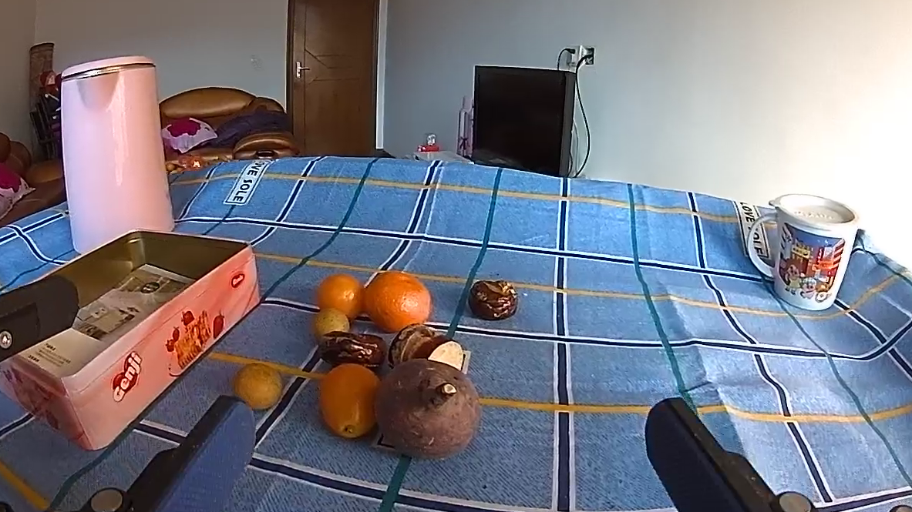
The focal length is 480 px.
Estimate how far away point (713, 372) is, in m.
0.280
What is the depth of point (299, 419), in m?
0.240
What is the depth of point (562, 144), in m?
1.683
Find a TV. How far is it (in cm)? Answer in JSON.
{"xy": [522, 107], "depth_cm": 188.7}
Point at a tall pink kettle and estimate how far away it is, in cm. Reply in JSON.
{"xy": [111, 114], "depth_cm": 38.8}
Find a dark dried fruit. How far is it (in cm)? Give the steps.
Position in the image: (492, 298)
Opposite edges: (469, 299), (517, 299)
Apparent size = 517 - 469 = 48 px
Real size ≈ 3.6 cm
Depth = focal length * real size / apparent size = 480 * 3.6 / 48 = 36.0 cm
